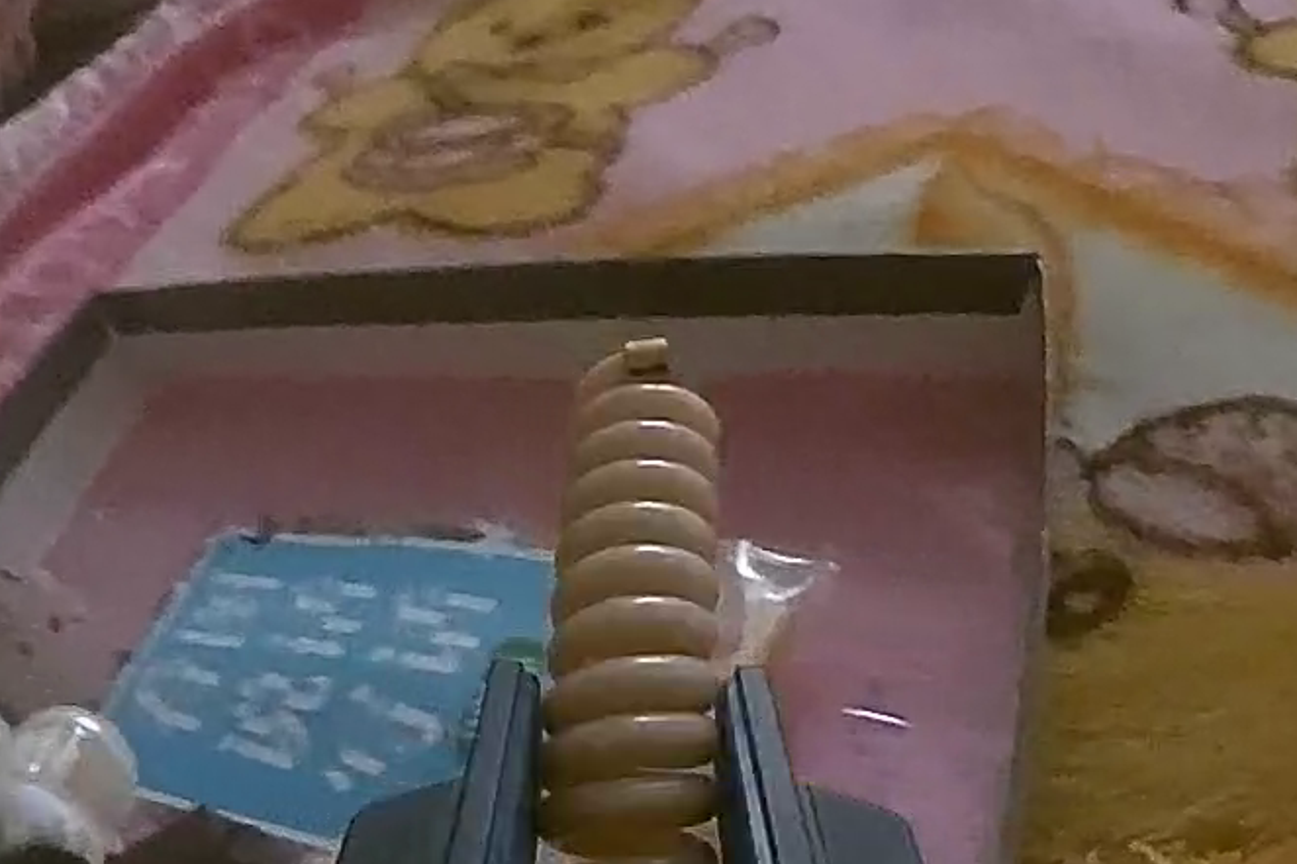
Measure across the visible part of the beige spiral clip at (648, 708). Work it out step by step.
True span ≈ 1.6 cm
Edge pixels: (546, 712), (714, 706)
Span in the image = sqrt((714 - 546)^2 + (712 - 706)^2) = 168 px
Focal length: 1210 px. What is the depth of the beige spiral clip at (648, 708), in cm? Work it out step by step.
Depth = focal length * true span / span in the image = 1210 * 1.6 / 168 = 11.5 cm
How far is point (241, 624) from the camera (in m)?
0.296
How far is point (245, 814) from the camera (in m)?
0.254
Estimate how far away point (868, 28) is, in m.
0.432
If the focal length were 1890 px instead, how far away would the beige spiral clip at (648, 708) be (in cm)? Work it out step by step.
Depth = focal length * true span / span in the image = 1890 * 1.6 / 168 = 18.0 cm
